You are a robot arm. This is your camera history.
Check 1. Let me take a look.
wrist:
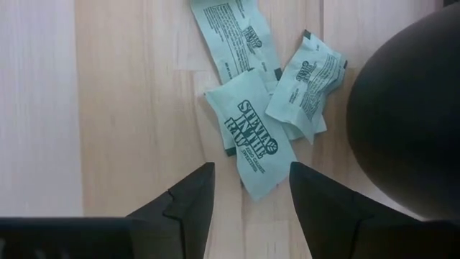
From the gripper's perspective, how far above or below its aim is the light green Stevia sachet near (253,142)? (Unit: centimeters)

up by 0.6

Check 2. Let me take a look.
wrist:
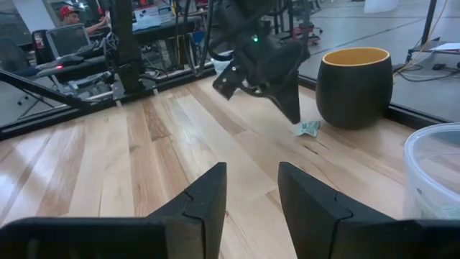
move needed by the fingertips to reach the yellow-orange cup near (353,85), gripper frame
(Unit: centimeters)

right by 15.4, then up by 0.3, then forward by 21.7

